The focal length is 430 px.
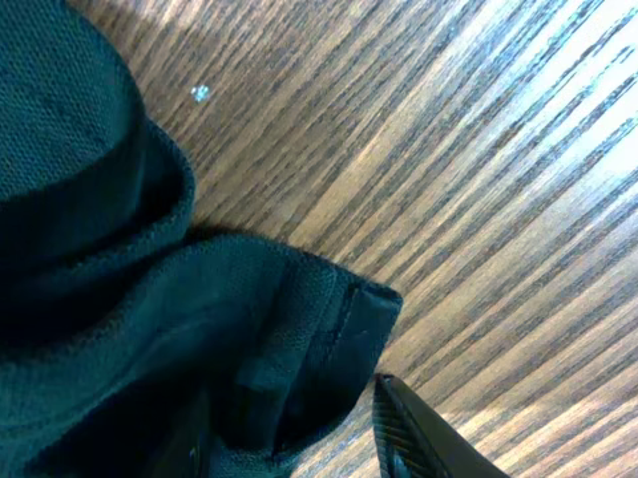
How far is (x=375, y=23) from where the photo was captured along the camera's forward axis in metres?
0.07

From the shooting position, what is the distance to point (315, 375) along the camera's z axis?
91 millimetres

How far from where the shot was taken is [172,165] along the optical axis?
2.84 inches

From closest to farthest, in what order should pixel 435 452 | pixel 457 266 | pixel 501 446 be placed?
pixel 435 452
pixel 457 266
pixel 501 446

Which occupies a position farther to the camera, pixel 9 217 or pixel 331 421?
pixel 331 421

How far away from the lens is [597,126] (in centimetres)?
7.1

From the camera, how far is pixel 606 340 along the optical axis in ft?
0.29

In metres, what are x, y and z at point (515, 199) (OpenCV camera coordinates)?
(0.034, -0.007, 0.077)

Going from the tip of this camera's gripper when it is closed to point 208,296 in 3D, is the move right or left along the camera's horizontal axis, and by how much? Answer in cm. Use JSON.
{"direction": "left", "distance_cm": 1.7}

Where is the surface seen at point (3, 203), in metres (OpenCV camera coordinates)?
(-0.054, -0.006, 0.071)

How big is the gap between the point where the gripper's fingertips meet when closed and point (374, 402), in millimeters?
16

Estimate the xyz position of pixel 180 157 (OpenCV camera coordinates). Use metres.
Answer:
(-0.024, -0.014, 0.072)

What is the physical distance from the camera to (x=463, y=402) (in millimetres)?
97

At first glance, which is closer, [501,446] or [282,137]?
[282,137]

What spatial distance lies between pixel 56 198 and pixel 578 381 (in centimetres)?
11.0

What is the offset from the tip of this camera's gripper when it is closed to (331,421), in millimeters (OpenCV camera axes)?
(7, 6, 1)

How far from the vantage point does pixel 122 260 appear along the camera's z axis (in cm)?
7.1

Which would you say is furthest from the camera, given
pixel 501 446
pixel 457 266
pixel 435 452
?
pixel 501 446

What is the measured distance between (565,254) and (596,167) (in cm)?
1.6

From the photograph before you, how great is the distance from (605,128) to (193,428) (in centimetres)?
8.7

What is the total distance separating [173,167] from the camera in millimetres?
72

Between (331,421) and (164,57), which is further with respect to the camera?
(331,421)

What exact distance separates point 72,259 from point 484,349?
0.08 metres

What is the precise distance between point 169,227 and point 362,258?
0.04 m

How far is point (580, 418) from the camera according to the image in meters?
0.10
